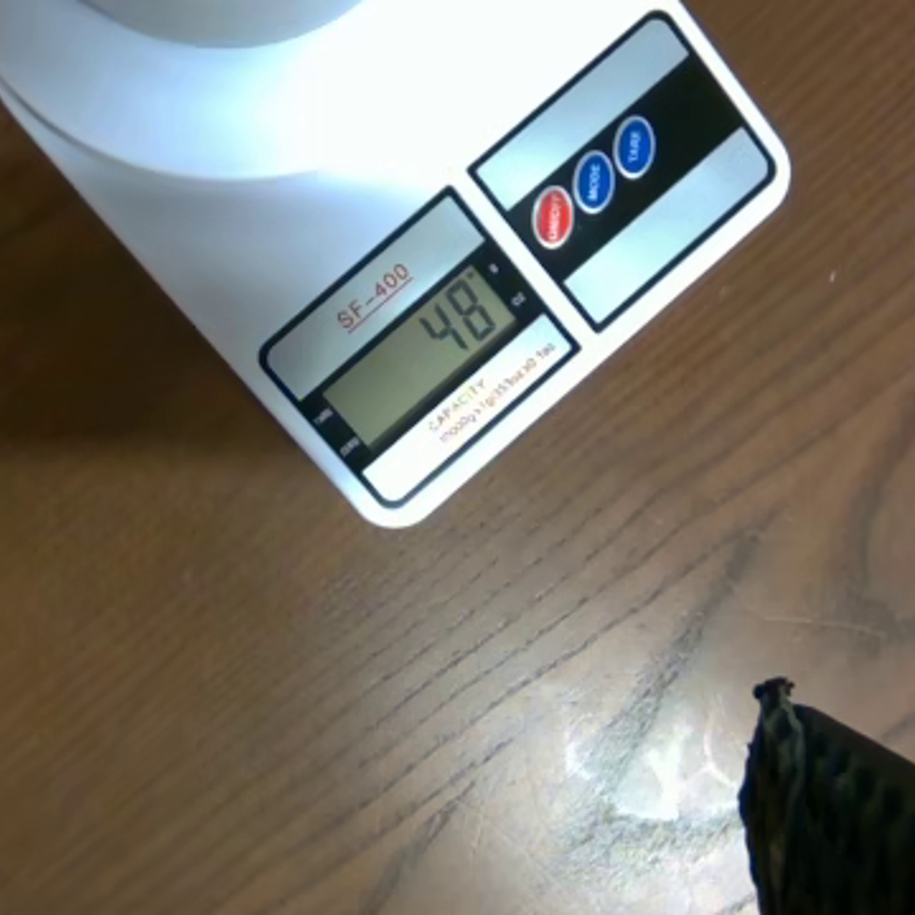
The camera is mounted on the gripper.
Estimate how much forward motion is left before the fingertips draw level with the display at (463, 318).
0.141m
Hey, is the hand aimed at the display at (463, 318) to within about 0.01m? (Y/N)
N
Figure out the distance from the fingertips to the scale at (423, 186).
0.158m
